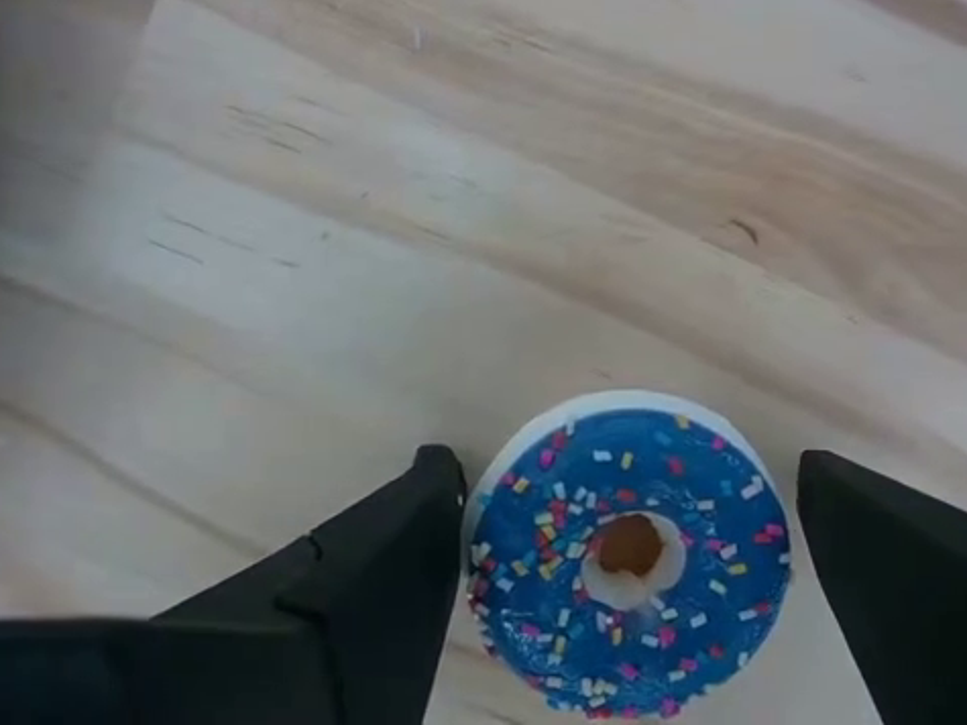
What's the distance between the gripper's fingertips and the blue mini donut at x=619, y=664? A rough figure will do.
around 3 cm
